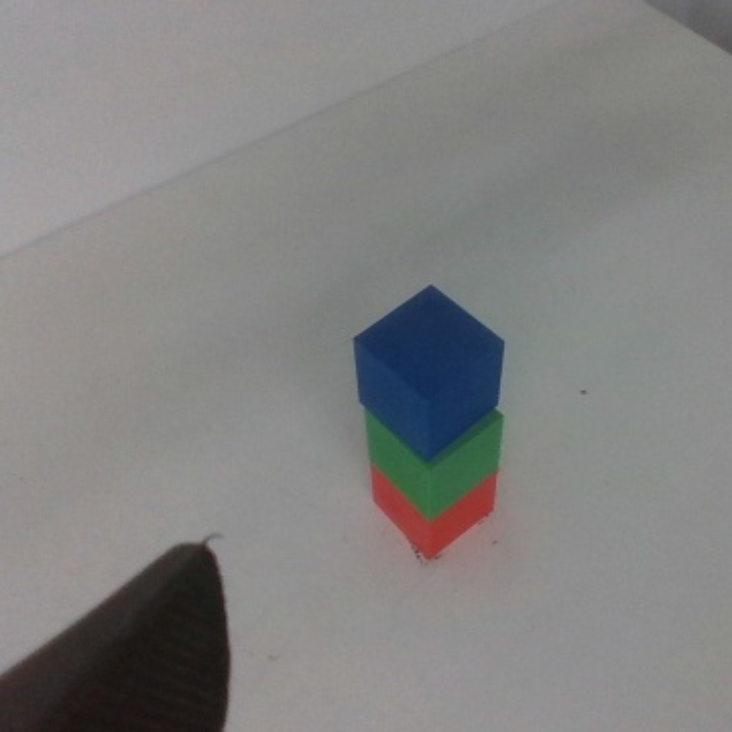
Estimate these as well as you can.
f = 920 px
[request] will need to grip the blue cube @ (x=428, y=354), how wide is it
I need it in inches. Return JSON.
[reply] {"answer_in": 2.7}
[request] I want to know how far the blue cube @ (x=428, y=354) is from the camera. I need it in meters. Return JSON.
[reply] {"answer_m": 0.410}
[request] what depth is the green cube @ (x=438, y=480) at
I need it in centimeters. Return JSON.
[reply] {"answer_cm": 44.9}
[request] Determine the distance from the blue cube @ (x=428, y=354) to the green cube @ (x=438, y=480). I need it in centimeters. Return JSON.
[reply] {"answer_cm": 7.2}
